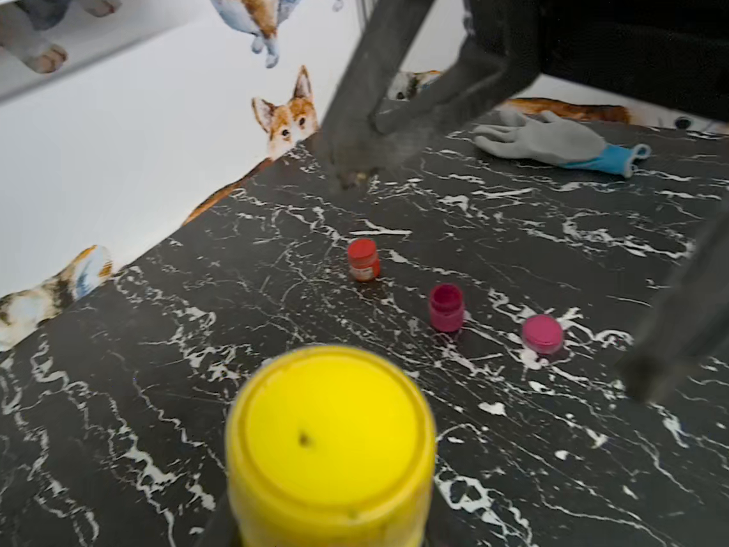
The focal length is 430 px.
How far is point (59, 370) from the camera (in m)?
0.481
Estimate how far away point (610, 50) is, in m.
0.097
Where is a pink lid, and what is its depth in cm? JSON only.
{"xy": [542, 329], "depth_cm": 38.7}
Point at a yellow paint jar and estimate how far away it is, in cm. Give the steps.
Position in the image: (329, 432)
Edge pixels: (228, 488), (431, 488)
Size in the image = 431 - 228 = 203 px
Real size ≈ 2.8 cm
Depth = focal length * real size / size in the image = 430 * 2.8 / 203 = 5.9 cm
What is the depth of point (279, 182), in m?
0.703
